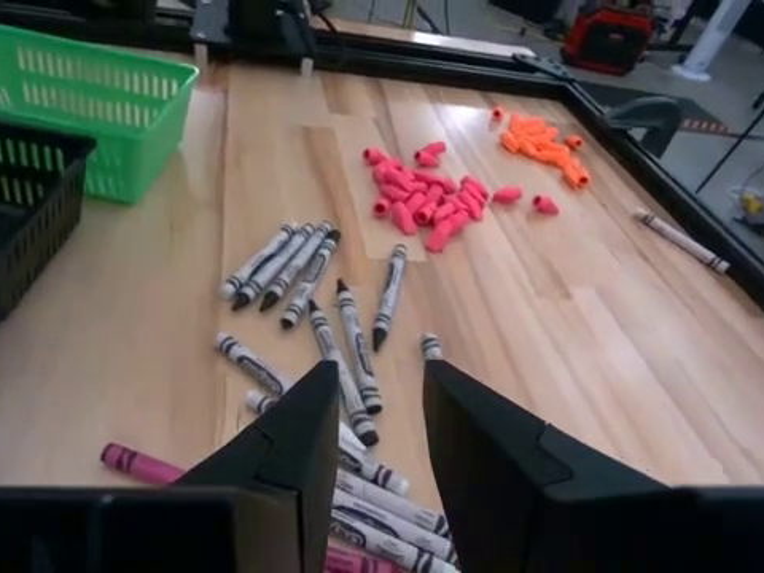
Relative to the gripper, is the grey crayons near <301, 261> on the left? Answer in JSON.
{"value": true}

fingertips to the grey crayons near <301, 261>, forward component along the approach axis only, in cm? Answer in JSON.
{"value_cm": 20.0}

